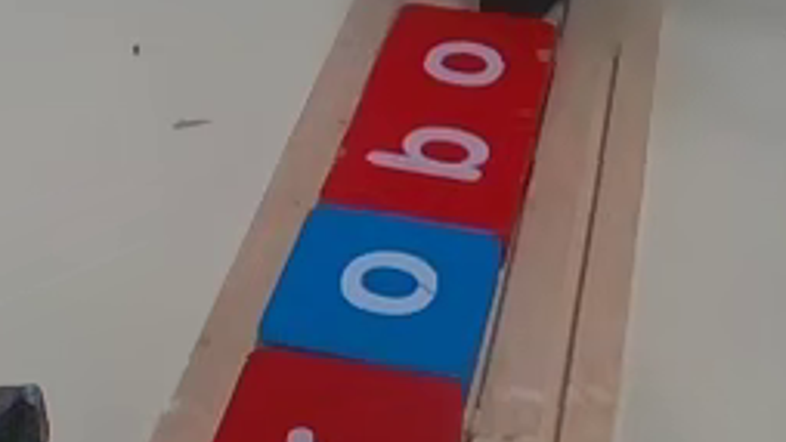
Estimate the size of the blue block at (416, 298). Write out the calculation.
True span ≈ 3.0 cm
Edges: (287, 267), (486, 315)
Apparent span = sqrt((486 - 287)^2 + (315 - 267)^2) = 205 px
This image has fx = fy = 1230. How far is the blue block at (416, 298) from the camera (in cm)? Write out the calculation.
Depth = focal length * true span / apparent span = 1230 * 3.0 / 205 = 18.0 cm
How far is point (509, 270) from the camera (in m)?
0.19
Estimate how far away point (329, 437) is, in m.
0.16
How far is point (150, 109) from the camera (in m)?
0.23
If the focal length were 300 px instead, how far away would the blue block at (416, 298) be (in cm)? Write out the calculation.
Depth = focal length * true span / apparent span = 300 * 3.0 / 205 = 4.4 cm
